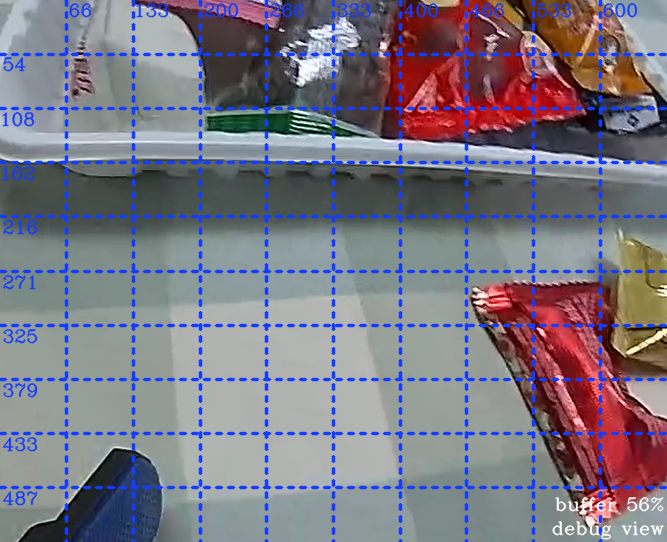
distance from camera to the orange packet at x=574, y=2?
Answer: That's 8.8in.
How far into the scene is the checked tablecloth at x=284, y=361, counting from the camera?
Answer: The checked tablecloth at x=284, y=361 sits about 6.4in away.
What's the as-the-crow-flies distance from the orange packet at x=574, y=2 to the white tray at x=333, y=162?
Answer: 5.2in
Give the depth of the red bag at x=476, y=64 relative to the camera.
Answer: Close to 7.5in.
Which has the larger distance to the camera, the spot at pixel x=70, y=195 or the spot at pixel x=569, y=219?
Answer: The spot at pixel x=569, y=219 is further away.
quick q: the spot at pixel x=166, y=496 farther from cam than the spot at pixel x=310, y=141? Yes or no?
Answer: no
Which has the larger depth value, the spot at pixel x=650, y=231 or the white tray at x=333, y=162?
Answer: Farther: the spot at pixel x=650, y=231
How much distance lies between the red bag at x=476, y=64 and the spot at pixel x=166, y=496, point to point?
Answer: That's roughly 6.1in.
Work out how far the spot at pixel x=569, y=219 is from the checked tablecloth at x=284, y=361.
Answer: About 4.7in.
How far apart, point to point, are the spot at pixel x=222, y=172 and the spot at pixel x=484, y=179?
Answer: ~3.5in
